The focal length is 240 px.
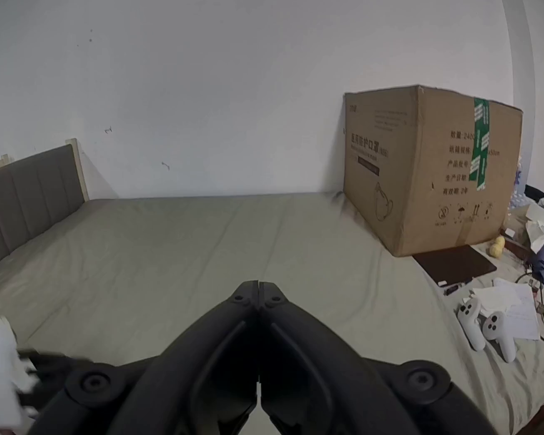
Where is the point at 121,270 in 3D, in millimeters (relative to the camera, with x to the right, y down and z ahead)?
(-445, 172, 608)

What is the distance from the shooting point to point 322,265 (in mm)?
658

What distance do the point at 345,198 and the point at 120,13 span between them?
1541 millimetres

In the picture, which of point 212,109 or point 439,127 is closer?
point 439,127

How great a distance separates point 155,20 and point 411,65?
4.393 ft

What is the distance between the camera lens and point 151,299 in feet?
1.70

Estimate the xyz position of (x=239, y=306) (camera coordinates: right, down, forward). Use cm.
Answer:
(-1.3, 3.6, 9.2)

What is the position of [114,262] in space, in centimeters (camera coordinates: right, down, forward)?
(-49.1, 15.9, 63.5)

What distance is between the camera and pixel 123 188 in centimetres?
117.1

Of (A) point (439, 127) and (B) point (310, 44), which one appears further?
(B) point (310, 44)

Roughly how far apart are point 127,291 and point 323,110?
1.08 m

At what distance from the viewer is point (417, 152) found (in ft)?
1.75

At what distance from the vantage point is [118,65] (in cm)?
87.2

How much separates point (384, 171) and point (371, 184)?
12.1 cm

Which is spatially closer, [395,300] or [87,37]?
[395,300]

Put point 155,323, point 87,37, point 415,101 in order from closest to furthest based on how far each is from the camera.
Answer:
point 155,323 < point 415,101 < point 87,37

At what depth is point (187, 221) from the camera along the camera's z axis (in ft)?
3.00

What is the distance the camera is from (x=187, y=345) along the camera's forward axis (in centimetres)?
6.7

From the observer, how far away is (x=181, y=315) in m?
0.48

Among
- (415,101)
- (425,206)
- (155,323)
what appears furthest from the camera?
(425,206)

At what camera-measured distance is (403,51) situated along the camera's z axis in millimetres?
885

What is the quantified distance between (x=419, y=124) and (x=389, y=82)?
2.223ft

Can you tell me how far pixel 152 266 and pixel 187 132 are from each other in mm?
709
